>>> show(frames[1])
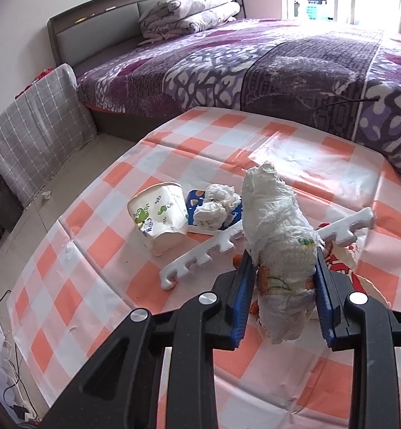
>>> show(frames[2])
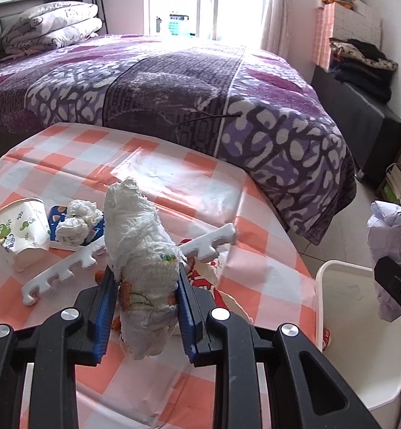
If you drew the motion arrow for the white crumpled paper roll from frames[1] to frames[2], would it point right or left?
Left

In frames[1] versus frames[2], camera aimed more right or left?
Left

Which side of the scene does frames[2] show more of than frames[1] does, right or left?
Right

